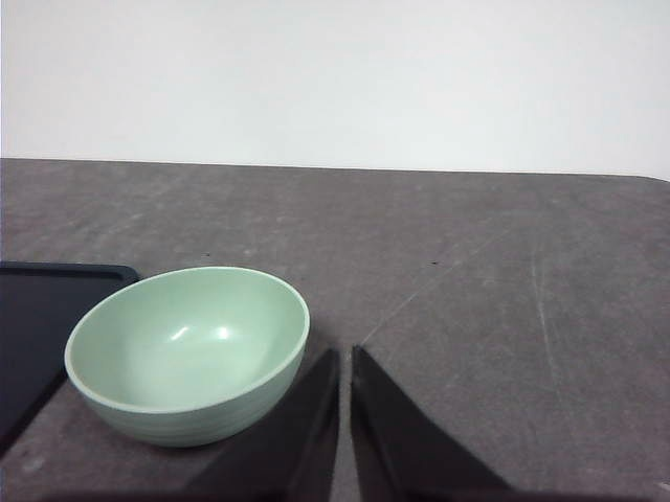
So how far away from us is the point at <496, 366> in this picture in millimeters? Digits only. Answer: 335
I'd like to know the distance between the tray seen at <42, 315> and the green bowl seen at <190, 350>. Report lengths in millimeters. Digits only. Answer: 135
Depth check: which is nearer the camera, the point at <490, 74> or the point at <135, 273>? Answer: point at <135, 273>
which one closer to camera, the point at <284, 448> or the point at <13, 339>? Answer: point at <284, 448>
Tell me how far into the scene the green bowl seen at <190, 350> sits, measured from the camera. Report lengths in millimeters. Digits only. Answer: 336
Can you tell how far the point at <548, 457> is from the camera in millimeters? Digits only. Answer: 269
